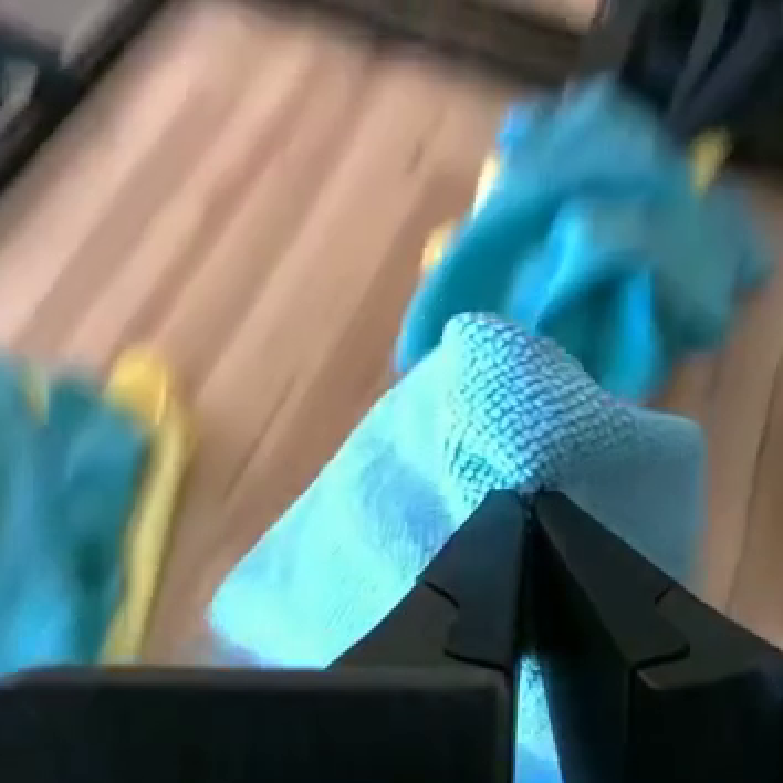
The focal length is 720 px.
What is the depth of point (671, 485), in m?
0.134
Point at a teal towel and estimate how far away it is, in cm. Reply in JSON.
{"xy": [616, 262], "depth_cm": 33.3}
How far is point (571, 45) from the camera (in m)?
0.520
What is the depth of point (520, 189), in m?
0.397
